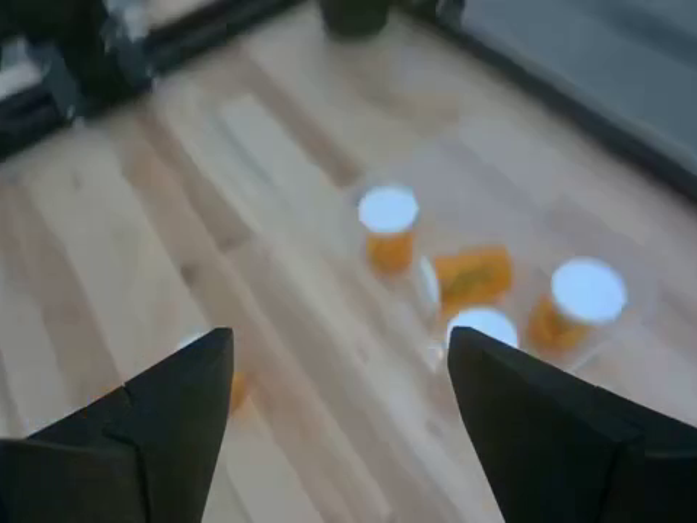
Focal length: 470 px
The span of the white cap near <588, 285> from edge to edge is 4.5 cm.
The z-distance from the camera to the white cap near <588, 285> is 31.2 cm.
